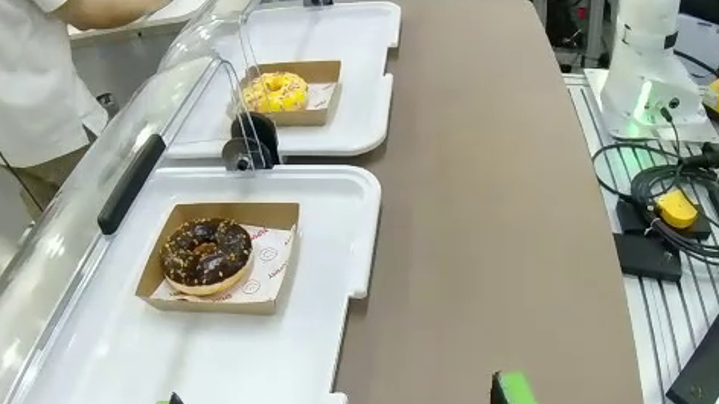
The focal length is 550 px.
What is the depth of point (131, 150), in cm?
39.6
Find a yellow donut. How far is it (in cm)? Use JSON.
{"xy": [276, 92], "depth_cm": 72.6}
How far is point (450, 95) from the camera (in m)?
0.719
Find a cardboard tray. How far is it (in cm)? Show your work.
Pixel: (279, 215)
Opposite edges: (150, 253), (294, 260)
Size in the image = sqrt((294 - 150)^2 + (260 - 253)^2) = 144 px
Physical size ≈ 14.7 cm
Distance = focal length * physical size / size in the image = 550 * 14.7 / 144 = 56.1 cm
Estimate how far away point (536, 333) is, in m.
0.448
